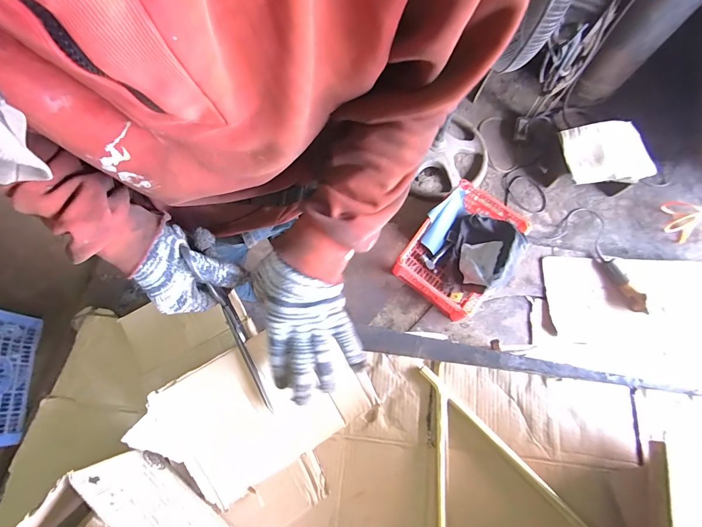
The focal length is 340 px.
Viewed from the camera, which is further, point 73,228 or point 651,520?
point 651,520

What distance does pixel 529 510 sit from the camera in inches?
17.24

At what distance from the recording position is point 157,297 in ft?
1.251

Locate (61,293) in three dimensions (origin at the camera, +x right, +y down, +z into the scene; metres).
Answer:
(-1.032, 0.105, 1.209)

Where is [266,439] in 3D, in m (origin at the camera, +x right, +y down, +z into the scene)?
(-0.110, 0.229, 0.442)

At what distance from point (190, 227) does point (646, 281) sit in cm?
142.8

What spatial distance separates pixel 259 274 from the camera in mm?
415

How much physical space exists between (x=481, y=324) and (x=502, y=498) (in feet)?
2.693

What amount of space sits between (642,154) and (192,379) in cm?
161.6

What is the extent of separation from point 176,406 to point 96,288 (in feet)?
3.439

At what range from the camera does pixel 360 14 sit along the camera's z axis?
20.8 centimetres

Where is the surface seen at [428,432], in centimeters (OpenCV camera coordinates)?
(10.9, 23.7, 47.6)

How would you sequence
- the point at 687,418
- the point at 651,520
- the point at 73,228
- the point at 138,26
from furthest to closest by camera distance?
the point at 687,418, the point at 651,520, the point at 73,228, the point at 138,26

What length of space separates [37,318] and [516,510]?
1.463 metres

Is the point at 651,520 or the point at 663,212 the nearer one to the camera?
the point at 651,520

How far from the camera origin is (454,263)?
1.256 metres

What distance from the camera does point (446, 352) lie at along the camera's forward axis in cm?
51.8

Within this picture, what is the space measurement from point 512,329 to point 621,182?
2.350 ft

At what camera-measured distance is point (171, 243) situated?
0.368m

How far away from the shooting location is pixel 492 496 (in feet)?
1.462

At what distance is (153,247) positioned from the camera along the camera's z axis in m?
0.358

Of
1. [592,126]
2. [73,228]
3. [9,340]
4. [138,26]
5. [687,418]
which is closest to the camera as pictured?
[138,26]

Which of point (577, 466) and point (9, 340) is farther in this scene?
point (9, 340)
